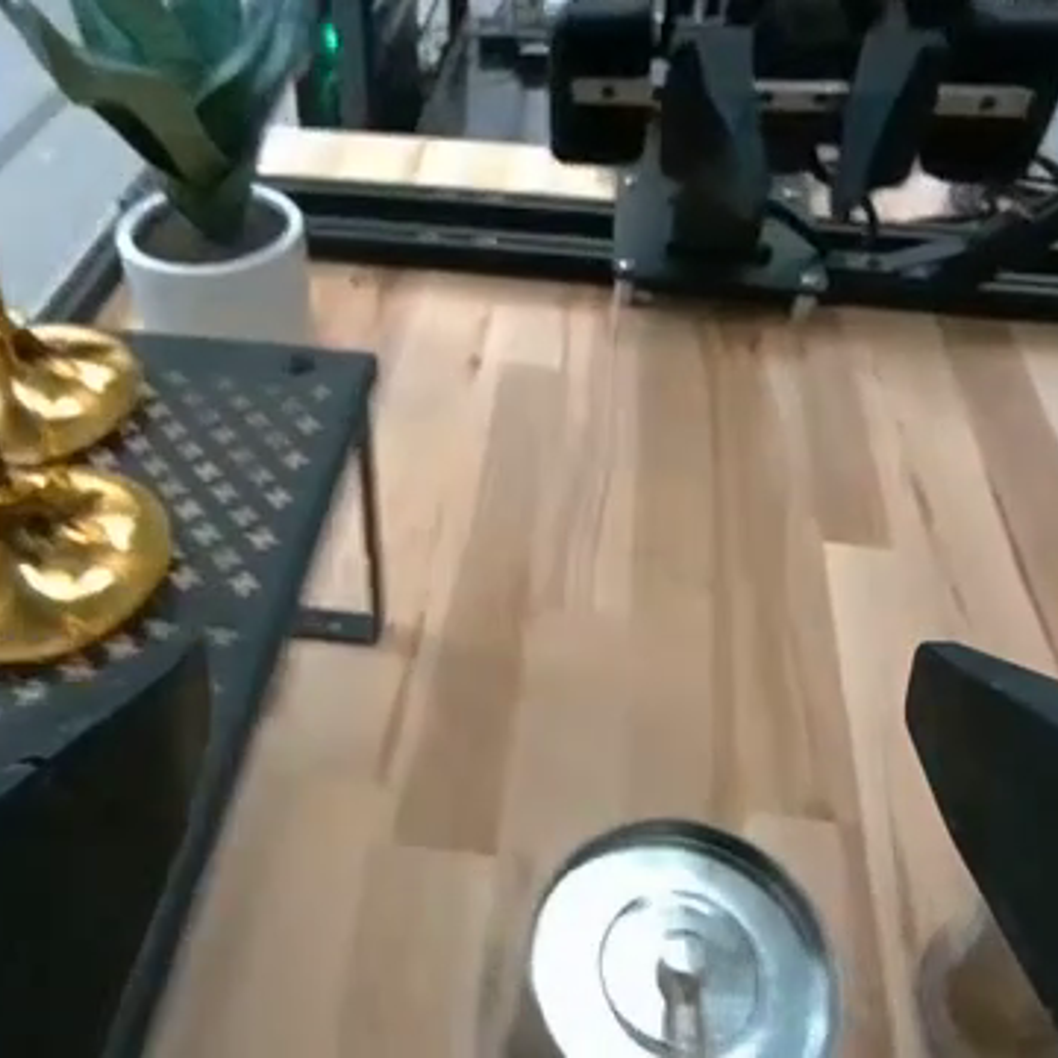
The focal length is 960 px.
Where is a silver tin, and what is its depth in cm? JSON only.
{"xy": [680, 956], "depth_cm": 22.8}
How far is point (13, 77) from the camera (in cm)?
280.6
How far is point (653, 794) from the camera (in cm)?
35.5
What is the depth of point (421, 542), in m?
0.442
